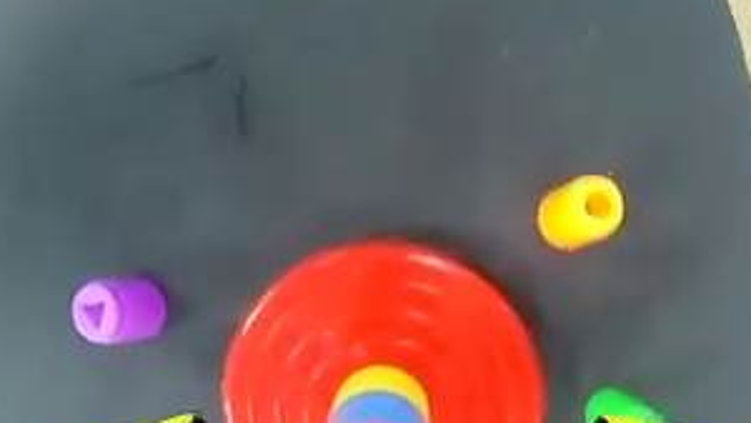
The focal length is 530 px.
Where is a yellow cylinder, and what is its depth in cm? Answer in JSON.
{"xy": [584, 211], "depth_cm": 24.1}
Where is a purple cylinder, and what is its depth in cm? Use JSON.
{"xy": [116, 306], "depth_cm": 23.0}
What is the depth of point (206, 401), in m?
0.28
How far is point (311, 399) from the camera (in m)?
0.26
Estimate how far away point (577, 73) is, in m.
0.29
